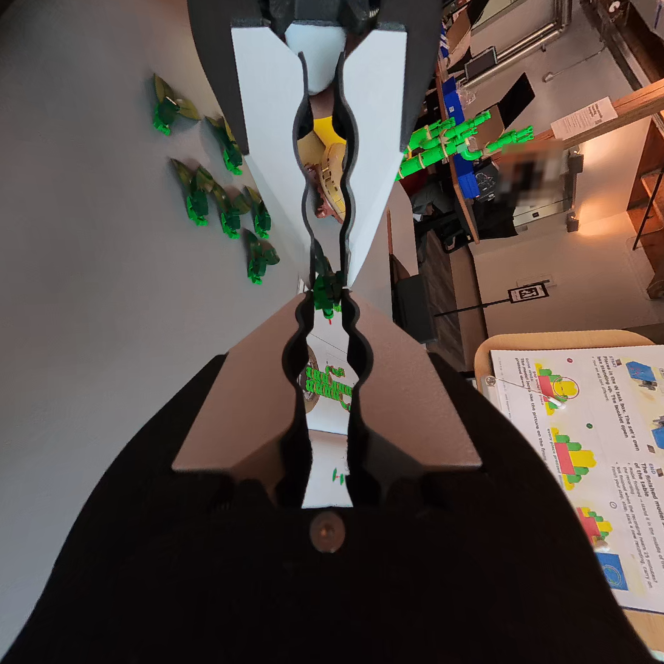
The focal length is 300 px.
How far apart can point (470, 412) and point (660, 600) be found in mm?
468

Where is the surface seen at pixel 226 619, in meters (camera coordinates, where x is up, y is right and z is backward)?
(-0.039, -0.014, -0.043)

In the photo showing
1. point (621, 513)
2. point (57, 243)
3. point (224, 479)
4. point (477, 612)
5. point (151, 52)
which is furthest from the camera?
point (621, 513)

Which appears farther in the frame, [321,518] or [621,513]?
[621,513]

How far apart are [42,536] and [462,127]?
422 millimetres

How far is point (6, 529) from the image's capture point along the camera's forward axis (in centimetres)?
13.2

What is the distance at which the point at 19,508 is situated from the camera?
0.447ft

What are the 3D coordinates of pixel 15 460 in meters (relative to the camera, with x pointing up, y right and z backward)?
(-0.057, -0.140, -0.137)

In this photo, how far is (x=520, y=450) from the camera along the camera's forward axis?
68mm

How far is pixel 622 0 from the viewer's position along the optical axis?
3.636 metres

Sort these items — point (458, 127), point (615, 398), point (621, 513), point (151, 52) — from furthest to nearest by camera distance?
point (615, 398), point (621, 513), point (458, 127), point (151, 52)

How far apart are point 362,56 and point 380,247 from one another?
46.9 centimetres

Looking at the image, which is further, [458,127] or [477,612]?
[458,127]

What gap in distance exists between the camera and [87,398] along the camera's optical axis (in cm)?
16.2

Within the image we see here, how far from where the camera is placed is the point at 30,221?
15.4cm

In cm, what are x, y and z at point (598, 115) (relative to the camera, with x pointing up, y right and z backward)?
(195.1, 239.8, -265.6)

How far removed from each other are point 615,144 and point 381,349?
727.8cm

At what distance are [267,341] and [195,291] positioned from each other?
0.503 feet

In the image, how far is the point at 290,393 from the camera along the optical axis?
0.268 ft

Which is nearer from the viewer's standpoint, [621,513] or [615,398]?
[621,513]

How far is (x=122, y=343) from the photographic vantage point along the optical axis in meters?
0.180

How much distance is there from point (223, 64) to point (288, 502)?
277mm

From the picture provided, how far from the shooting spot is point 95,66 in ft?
0.632
